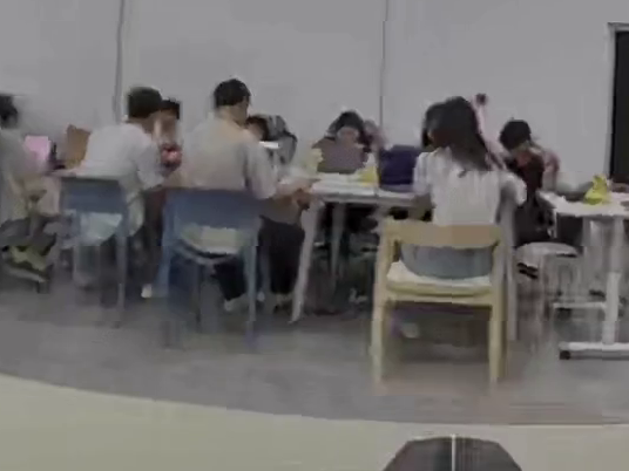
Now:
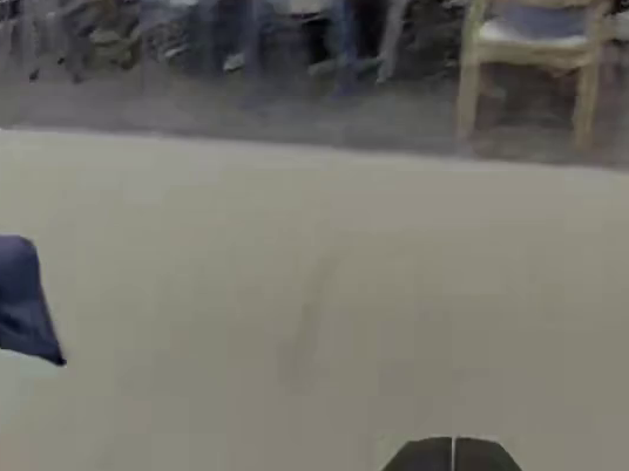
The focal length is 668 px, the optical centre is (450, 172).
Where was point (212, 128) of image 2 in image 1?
[126, 364]
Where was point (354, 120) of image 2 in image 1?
[270, 355]
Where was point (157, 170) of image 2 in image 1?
[80, 429]
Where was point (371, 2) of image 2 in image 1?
[284, 240]
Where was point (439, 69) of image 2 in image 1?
[352, 305]
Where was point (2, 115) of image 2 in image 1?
out of view
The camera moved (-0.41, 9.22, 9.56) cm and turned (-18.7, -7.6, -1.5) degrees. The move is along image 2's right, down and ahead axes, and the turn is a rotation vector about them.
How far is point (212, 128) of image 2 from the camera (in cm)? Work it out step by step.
Match in image 1: (126, 364)
Lens distortion: too large to triangulate
Estimated depth ~ 295.8 cm
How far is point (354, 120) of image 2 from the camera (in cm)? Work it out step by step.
Match in image 1: (270, 355)
Lens distortion: too large to triangulate
Estimated depth ~ 311.7 cm
